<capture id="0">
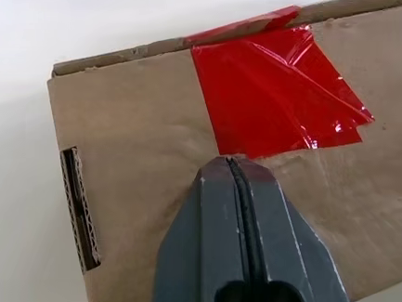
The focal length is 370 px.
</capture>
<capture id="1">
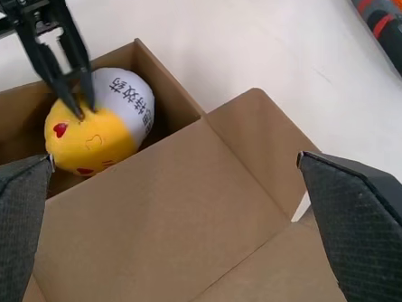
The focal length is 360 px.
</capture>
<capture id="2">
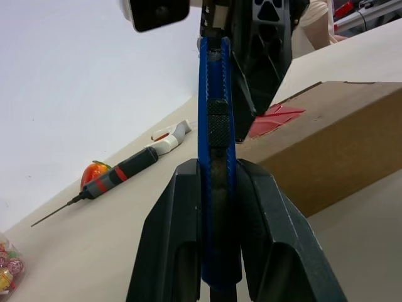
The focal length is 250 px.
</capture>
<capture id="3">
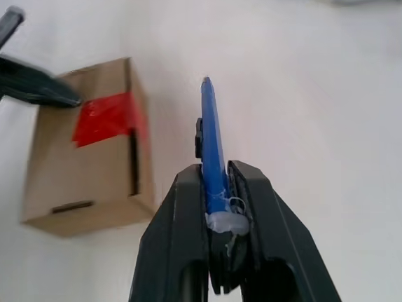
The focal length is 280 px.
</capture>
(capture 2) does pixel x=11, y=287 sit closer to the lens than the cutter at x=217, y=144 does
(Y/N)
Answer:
N
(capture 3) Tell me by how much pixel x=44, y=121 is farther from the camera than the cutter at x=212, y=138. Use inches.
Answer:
6.0 inches
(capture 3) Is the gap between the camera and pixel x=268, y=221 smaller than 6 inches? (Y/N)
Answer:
Y
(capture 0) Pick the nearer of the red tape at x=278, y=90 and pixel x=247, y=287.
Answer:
pixel x=247, y=287
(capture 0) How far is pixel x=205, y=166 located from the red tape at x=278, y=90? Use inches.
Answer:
1.7 inches
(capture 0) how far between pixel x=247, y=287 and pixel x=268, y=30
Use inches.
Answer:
4.0 inches
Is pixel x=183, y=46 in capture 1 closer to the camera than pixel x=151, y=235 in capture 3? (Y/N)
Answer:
N
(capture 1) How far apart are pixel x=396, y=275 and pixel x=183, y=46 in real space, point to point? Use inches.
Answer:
13.0 inches
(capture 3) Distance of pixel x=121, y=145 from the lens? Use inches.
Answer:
8.6 inches
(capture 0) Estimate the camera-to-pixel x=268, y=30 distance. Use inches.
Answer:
5.3 inches
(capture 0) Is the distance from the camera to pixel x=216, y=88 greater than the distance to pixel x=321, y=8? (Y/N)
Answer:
N
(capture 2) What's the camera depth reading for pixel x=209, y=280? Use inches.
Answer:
2.8 inches
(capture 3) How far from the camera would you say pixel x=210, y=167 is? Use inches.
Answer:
3.3 inches
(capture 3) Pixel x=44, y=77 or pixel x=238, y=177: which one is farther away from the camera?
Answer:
pixel x=44, y=77
